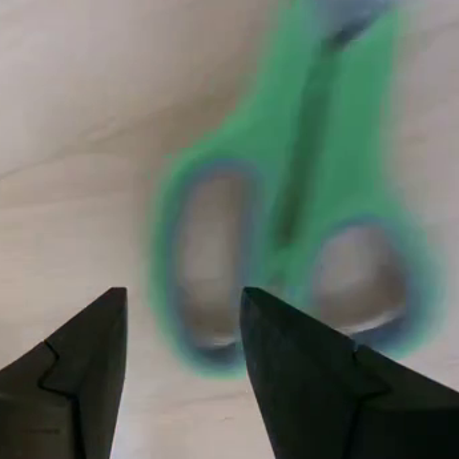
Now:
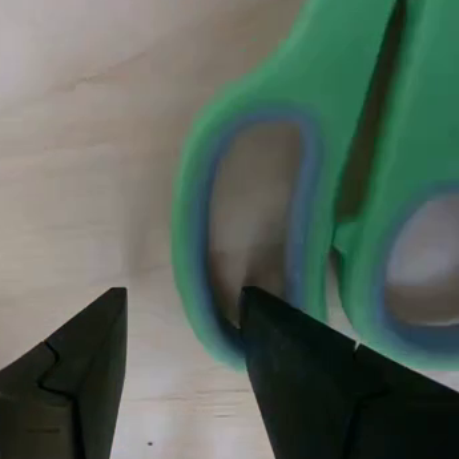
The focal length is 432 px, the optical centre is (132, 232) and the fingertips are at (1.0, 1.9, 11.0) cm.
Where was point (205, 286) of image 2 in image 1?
[174, 311]
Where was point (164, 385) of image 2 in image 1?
[143, 398]
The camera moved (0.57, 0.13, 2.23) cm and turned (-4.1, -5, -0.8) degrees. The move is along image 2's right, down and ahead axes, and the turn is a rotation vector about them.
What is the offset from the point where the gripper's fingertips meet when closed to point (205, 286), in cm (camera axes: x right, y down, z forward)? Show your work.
In image 1: (174, 311)
Lens distortion: small
Corrected for the turn = (174, 311) rotated by (4.1, 5, 0.8) degrees = (211, 281)
Disparity in x = 211 - 205 = 6 px, too small to triangulate
Depth: about 10.2 cm
Right of the camera = (x - centre x) * depth / focal length = (205 - 132) * 10.2 / 432 = 1.7 cm
Down from the camera = (y - centre y) * depth / focal length = (286 - 232) * 10.2 / 432 = 1.3 cm
Offset = (right, down, depth) - fingertips = (1.7, 1.3, 10.2) - (1.0, 1.9, 11.0) = (0.7, -0.6, -0.8) cm
Between the fingers? yes
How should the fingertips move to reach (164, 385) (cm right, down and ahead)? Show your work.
In image 1: (143, 398)
Lens distortion: small
Corrected for the turn = (143, 398) rotated by (4.1, 5, 0.8) degrees = (178, 365)
Disparity in y = 365 - 385 = -20 px
Pixels from centre = 365 - 232 = 133 px
Depth = (focal length * move down - pixels from centre * move ahead) / disparity = (432 * 0.13 - 133 * 2.23) / (-20) = (56.16 - 296.59) / (-20) = -240.43 / (-20) = 12.0 cm
Right of the camera = (x - centre x) * depth / focal length = (164 - 132) * 12.0 / 432 = 0.9 cm
Down from the camera = (y - centre y) * depth / focal length = (385 - 232) * 12.0 / 432 = 4.2 cm
Offset = (right, down, depth) - fingertips = (0.9, 4.2, 12.0) - (1.0, 1.9, 11.0) = (-0.1, 2.3, 1.0) cm
Between the fingers? no
